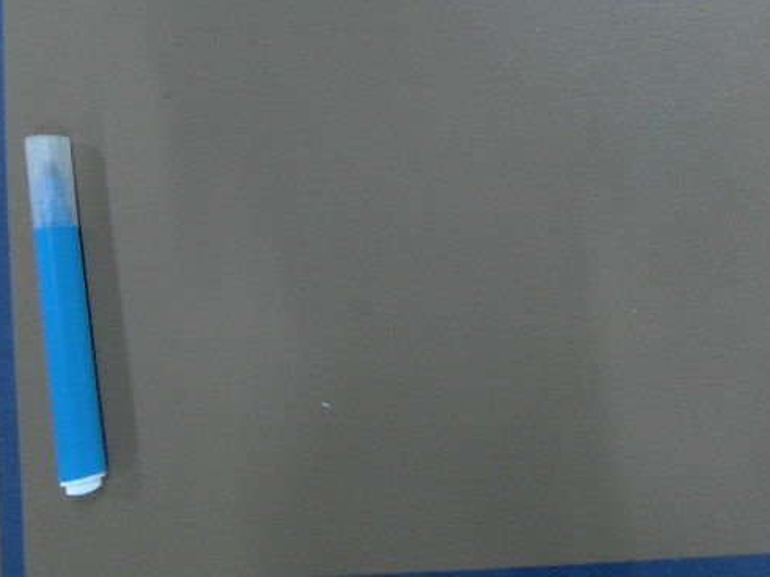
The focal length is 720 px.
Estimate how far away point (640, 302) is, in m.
0.255
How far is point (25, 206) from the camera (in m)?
0.285
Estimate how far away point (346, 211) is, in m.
0.271
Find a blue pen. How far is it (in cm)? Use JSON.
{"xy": [47, 153], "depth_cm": 27.4}
